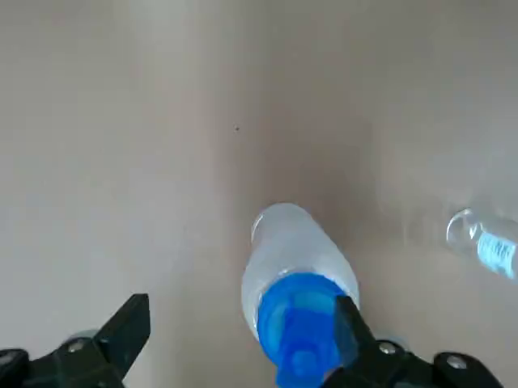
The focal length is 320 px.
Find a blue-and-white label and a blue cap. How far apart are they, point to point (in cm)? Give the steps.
Blue-and-white label: at (495, 250), depth ≈ 33.5 cm
Blue cap: at (295, 331), depth ≈ 16.4 cm
Difference in the image plane ≈ 23.5 cm
Depth difference = 33.5 - 16.4 = 17.1 cm
Straight-line distance = √(difference in the image plane² + depth difference²) = √(23.5² + 17.1²) = 29.1 cm
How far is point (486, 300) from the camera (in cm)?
43.7
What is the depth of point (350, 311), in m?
0.121
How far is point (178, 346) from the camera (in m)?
0.450
